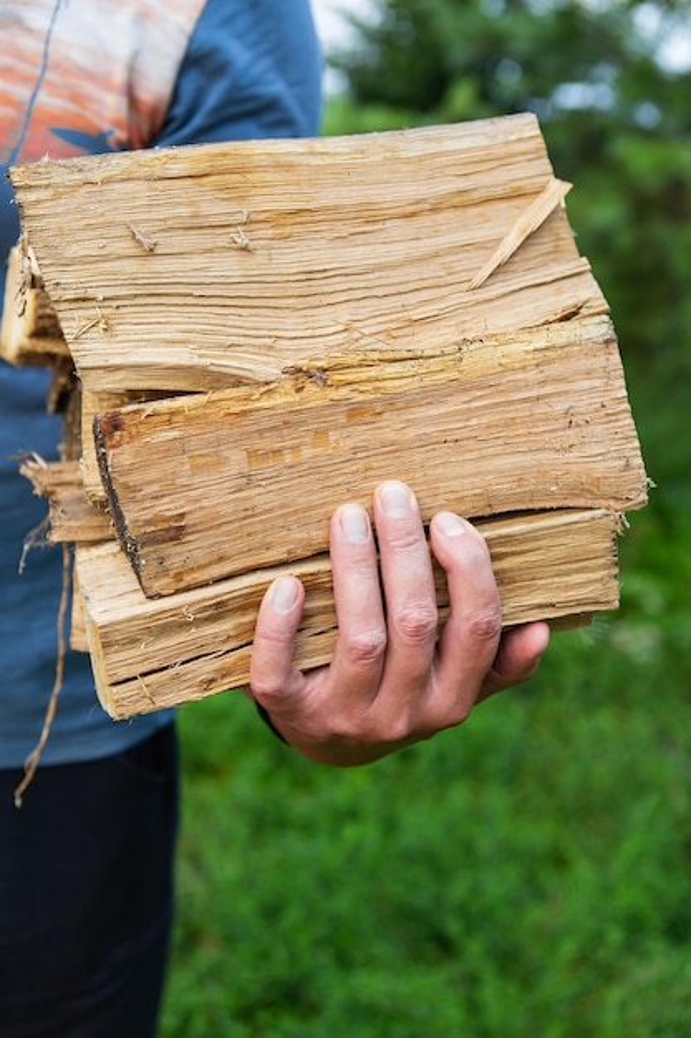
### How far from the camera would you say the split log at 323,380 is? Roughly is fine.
The split log at 323,380 sits 79 centimeters from the camera.

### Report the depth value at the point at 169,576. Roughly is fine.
Measured from the camera, the point at 169,576 is 78 centimeters away.

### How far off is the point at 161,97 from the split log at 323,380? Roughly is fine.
The segment joining the split log at 323,380 and the point at 161,97 has a length of 18 centimeters.

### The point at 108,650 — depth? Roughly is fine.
The point at 108,650 is at a depth of 77 centimeters.

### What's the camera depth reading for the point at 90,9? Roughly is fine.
The camera depth at the point at 90,9 is 83 centimeters.

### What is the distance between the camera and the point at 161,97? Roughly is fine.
The distance between the camera and the point at 161,97 comes out to 86 centimeters.

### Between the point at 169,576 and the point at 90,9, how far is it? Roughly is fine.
The distance from the point at 90,9 to the point at 169,576 is 27 centimeters.

